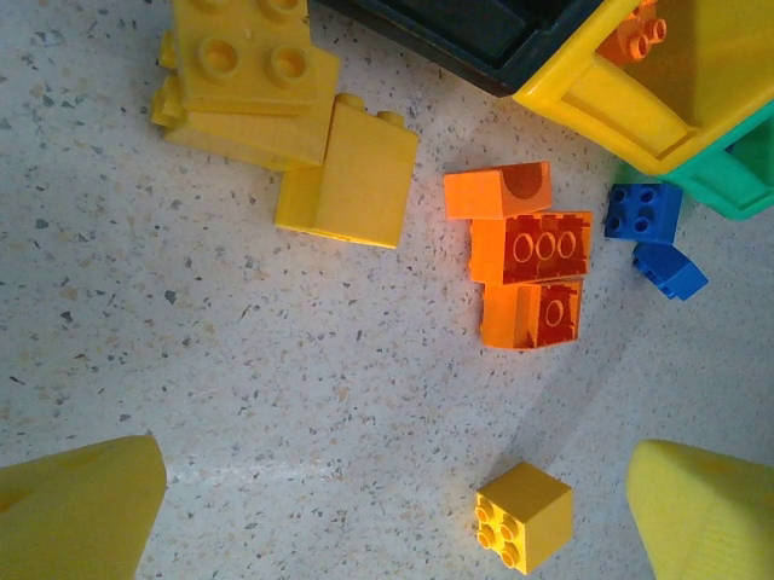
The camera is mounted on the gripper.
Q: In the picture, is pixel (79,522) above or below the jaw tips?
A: Pixel (79,522) appears below the jaw tips in the picture.
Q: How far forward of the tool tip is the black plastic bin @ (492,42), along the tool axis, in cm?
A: About 11.2 centimetres.
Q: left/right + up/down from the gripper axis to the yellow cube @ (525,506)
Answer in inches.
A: The alignment correction needed for the yellow cube @ (525,506) in the end effector's frame is 2.6 inches to the right and 5.2 inches down.
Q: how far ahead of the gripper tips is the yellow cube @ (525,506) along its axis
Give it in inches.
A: Roughly 3.7 inches.
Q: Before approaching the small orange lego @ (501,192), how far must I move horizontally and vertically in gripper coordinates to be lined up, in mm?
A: It's 40 millimetres to the right and 24 millimetres up in the gripper's frame.
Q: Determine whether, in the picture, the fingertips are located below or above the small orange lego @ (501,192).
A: In the picture, the fingertips are below the small orange lego @ (501,192).
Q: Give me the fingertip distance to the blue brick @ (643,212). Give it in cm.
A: Roughly 23.1 centimetres.
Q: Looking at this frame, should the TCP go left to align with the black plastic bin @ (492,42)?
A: No
